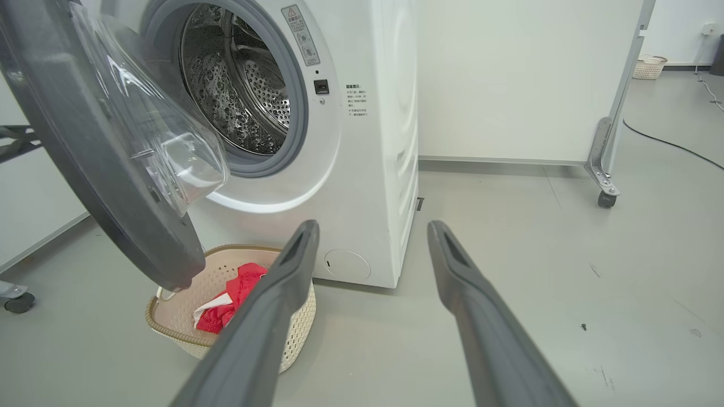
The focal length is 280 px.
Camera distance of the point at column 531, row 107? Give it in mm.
883 millimeters
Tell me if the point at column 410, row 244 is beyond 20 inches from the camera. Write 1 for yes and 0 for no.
1
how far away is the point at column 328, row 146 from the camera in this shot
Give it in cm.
48.5 centimeters
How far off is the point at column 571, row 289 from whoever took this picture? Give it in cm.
62.8 centimeters
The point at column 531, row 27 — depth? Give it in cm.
75.5 centimeters
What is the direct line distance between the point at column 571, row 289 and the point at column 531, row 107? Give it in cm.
59.1 centimeters
